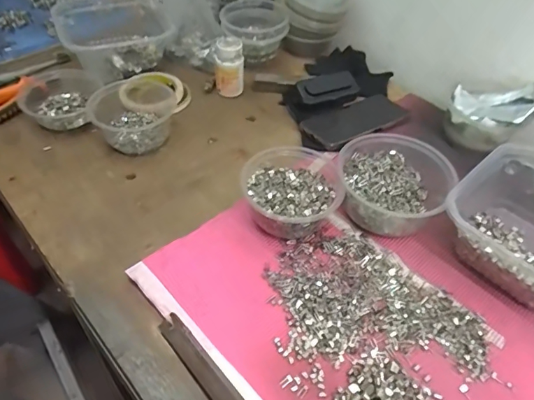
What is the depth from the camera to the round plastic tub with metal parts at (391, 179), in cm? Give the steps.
Edges: (340, 178), (458, 178)
True size across the line of sight ≈ 14.4 cm
Size in pixels = 458 − 340 = 118 px
Focal length ≈ 440 px
Depth = focal length × true size ÷ size in pixels = 440 × 14.4 ÷ 118 = 53.7 cm
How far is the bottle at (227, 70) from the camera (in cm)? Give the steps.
Edges: (228, 36), (228, 97)
True size across the line of sight ≈ 9.8 cm
Size in pixels = 97 − 36 = 61 px
Depth = focal length × true size ÷ size in pixels = 440 × 9.8 ÷ 61 = 70.7 cm
